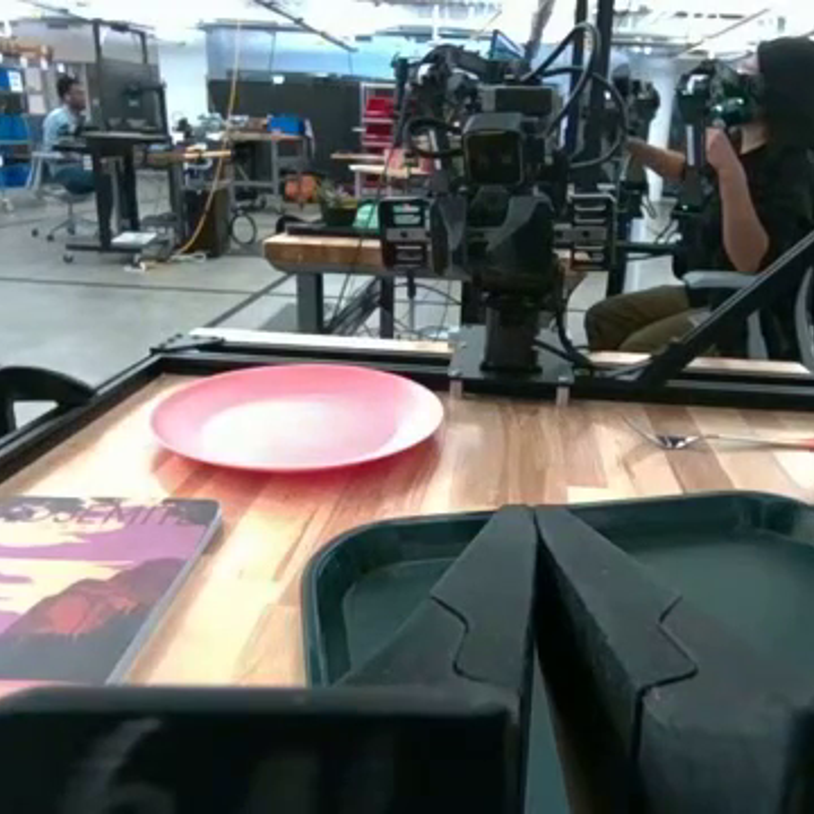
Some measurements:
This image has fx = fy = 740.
Q: Give the along-axis distance from the fingertip plane to the book at (x=21, y=607). Report lengths in cm.
A: 23.0
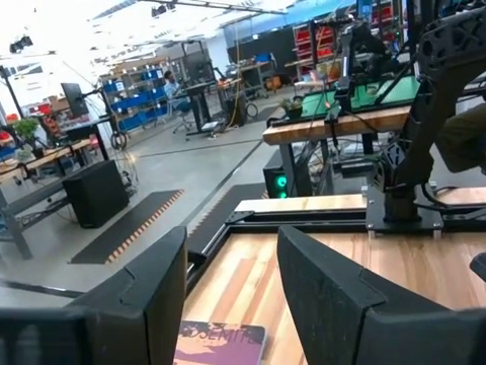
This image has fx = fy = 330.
Q: Give the along-axis distance from the fingertip plane to the book at (x=215, y=344). Report lengths in cm.
A: 27.9
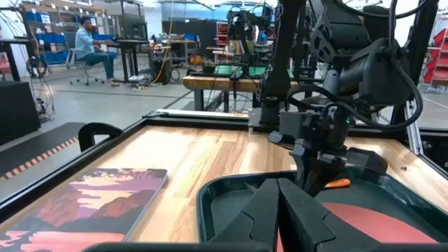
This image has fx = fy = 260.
Q: Give the along-axis distance from the fingertip plane to the book at (x=91, y=213). Report lengths in cm.
A: 21.8
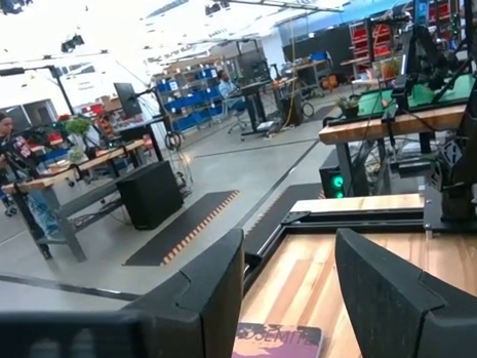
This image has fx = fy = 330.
Q: Give the along-axis distance from the fingertip plane to the book at (x=274, y=347). Report lengths in cm.
A: 27.7
